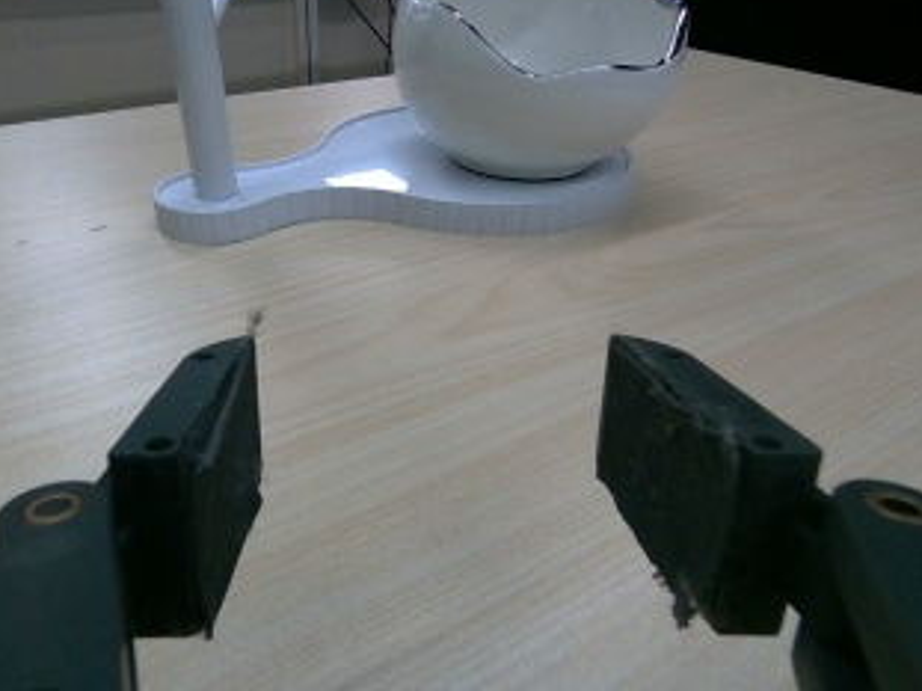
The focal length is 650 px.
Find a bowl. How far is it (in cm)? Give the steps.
Location: (502, 69)
Endpoints: (398, 80), (674, 80)
Apparent size = 674 − 398 = 276 px
True size ≈ 12.1 cm
Depth = focal length × true size ÷ apparent size = 650 × 12.1 ÷ 276 = 28.5 cm
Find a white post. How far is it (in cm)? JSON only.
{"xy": [203, 158], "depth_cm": 28.3}
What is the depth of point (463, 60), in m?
0.268
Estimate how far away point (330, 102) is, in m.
0.479
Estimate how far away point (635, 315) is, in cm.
23.8
